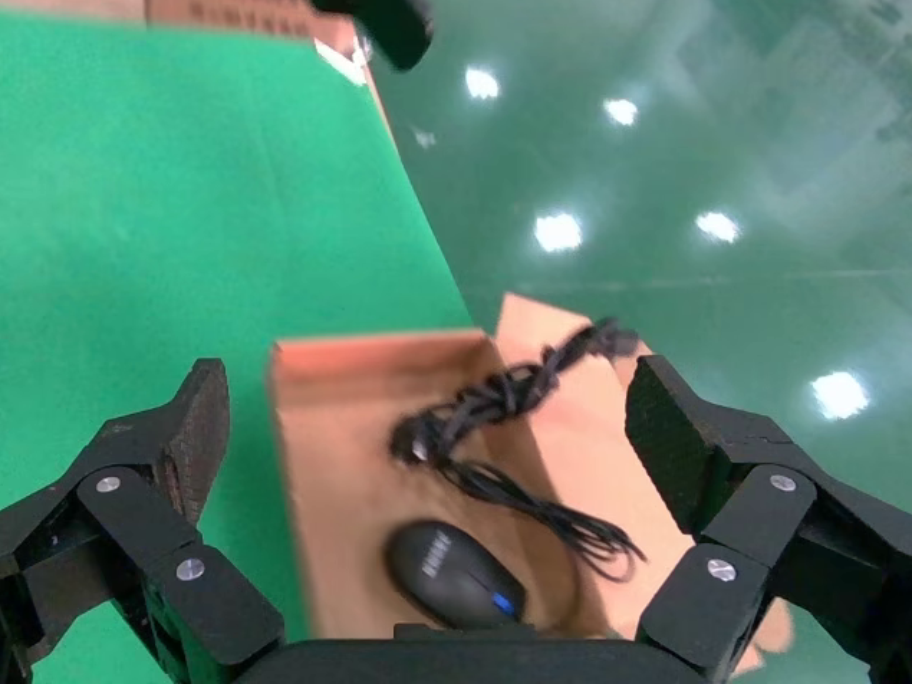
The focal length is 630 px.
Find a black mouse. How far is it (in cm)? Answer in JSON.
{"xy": [448, 575], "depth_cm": 41.1}
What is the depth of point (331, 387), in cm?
48.4
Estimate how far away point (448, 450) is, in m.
0.462
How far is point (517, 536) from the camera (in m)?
0.467
